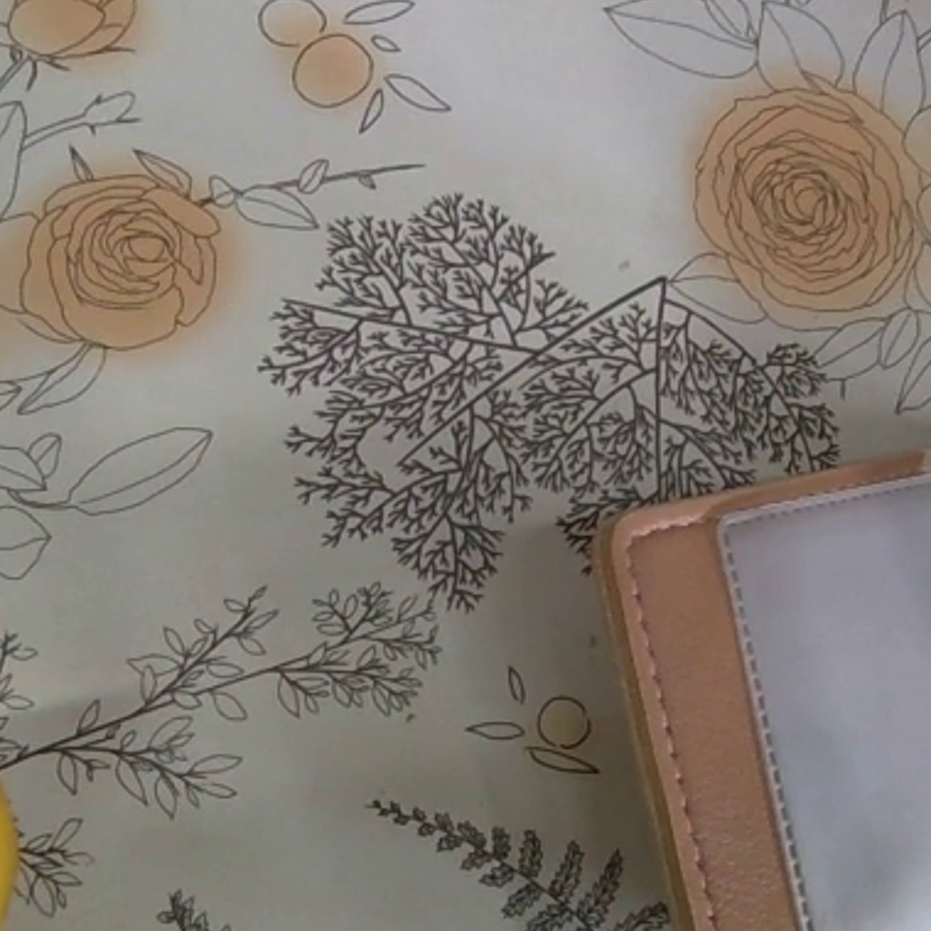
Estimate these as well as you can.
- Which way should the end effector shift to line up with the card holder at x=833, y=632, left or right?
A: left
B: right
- B: right
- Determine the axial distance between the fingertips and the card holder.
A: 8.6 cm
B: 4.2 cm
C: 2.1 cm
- B: 4.2 cm
